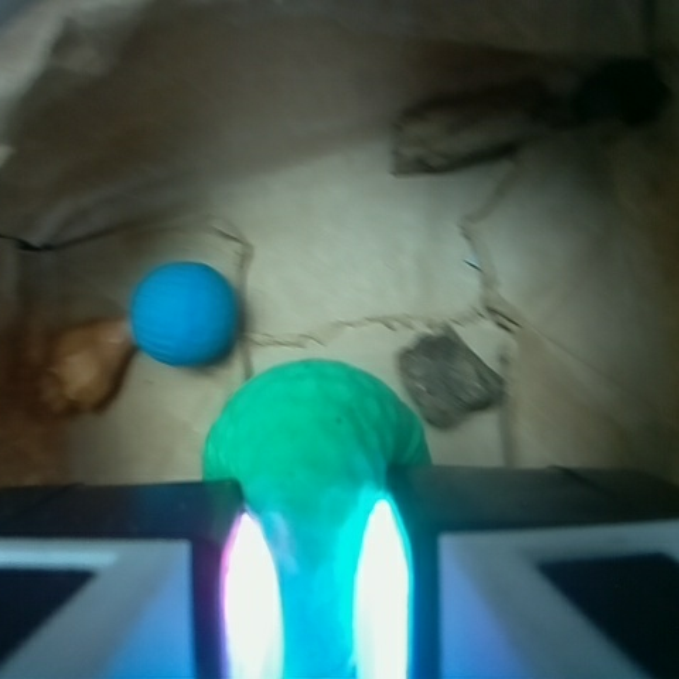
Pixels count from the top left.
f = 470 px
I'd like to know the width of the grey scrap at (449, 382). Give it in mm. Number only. 29
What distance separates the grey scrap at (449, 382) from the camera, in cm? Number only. 17
